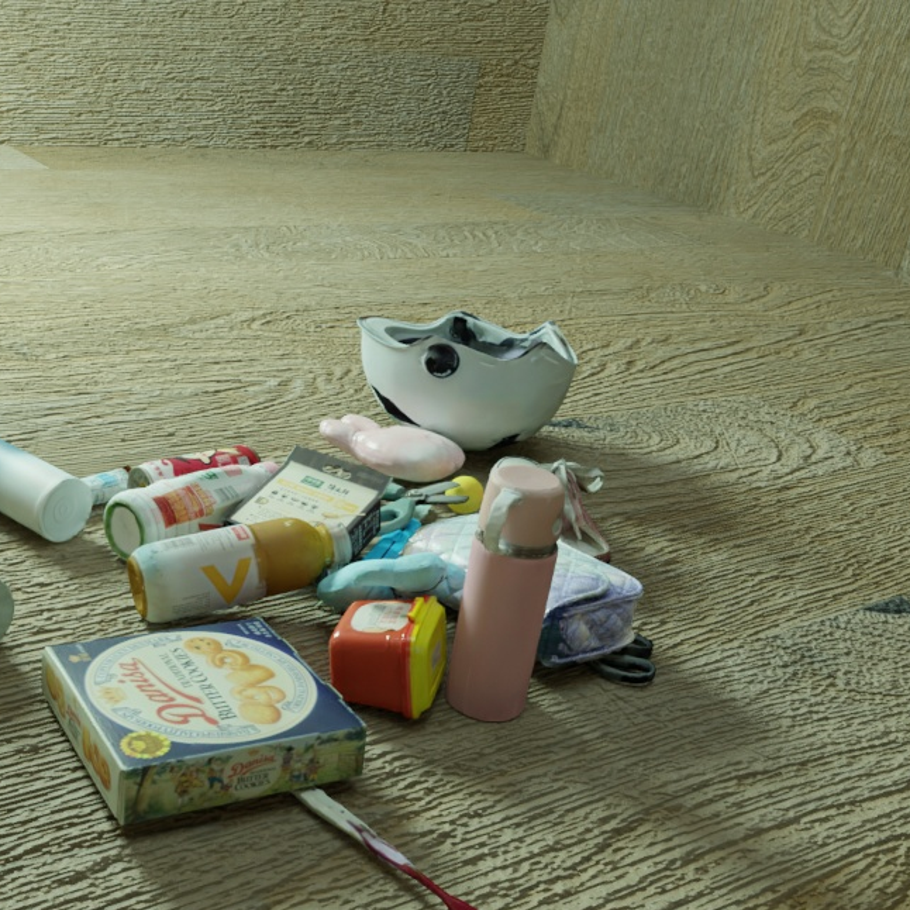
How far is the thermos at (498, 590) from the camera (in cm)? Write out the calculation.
Opposite edges: (532, 462), (479, 720)
True size parallel to the image plane: about 20.1 cm
Size in pixels = sqrt((532 - 479)^2 + (720 - 462)^2) = 263 px
Focal length: about 1290 px
Depth = focal length * true size / size in pixels = 1290 * 20.1 / 263 = 98.6 cm
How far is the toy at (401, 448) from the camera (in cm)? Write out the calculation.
Opposite edges: (319, 430), (464, 462)
True size parallel to the image plane: about 16.6 cm
Size in pixels = sqrt((464 - 319)^2 + (462 - 430)^2) = 148 px
Depth = focal length * true size / size in pixels = 1290 * 16.6 / 148 = 144.7 cm
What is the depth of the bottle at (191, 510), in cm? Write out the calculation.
Opposite edges: (104, 529), (278, 469)
True size parallel to the image plane: about 17.5 cm
Size in pixels = sqrt((278 - 104)^2 + (529 - 469)^2) = 184 px
Depth = focal length * true size / size in pixels = 1290 * 17.5 / 184 = 122.7 cm
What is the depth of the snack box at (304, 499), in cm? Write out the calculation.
Opposite edges: (263, 485), (376, 535)
True size parallel to the image plane: about 11.7 cm
Size in pixels = sqrt((376 - 263)^2 + (535 - 485)^2) = 124 px
Depth = focal length * true size / size in pixels = 1290 * 11.7 / 124 = 121.7 cm
